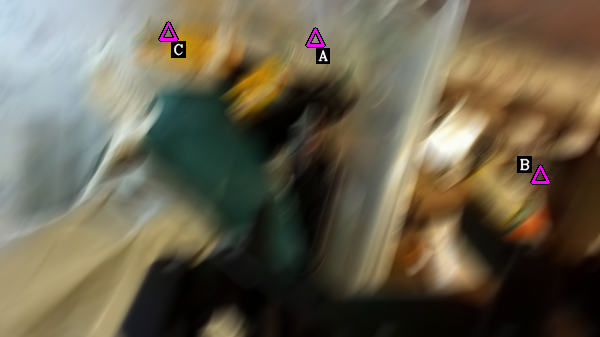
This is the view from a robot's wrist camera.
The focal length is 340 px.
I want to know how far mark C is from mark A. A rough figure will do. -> Taking depth into account, mark C and mark A are 207 mm apart.
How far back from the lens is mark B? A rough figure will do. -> The camera sees mark B at a depth of 558 mm.
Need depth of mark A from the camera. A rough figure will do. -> The z-distance from the camera to mark A is 506 mm.
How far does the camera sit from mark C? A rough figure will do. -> Measured from the camera, mark C is 481 mm away.
